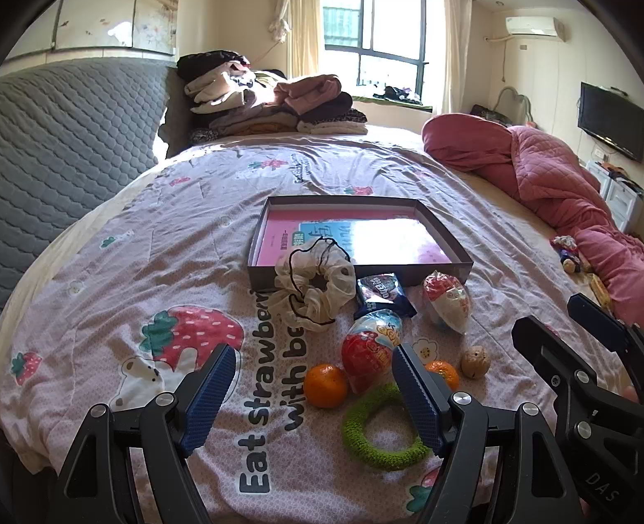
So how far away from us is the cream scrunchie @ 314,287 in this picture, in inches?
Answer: 10.1 in
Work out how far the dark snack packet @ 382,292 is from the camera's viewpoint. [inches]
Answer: 10.6 in
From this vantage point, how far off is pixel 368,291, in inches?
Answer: 10.6 in
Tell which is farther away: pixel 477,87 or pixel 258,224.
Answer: pixel 477,87
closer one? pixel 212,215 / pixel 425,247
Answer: pixel 425,247
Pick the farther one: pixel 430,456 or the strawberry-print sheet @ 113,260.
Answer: the strawberry-print sheet @ 113,260
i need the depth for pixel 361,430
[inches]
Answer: 6.5 in
